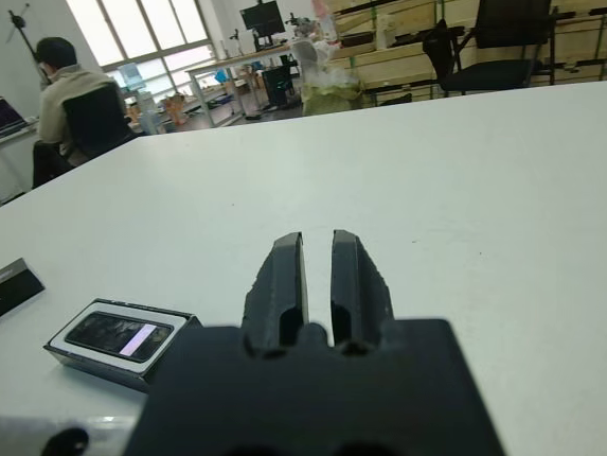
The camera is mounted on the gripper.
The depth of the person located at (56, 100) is 199.7 centimetres.
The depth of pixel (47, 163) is 207.5 centimetres.
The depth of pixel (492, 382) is 13.8 centimetres.
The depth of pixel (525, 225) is 22.7 centimetres.
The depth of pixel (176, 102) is 411.8 centimetres.
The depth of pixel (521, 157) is 31.8 centimetres.
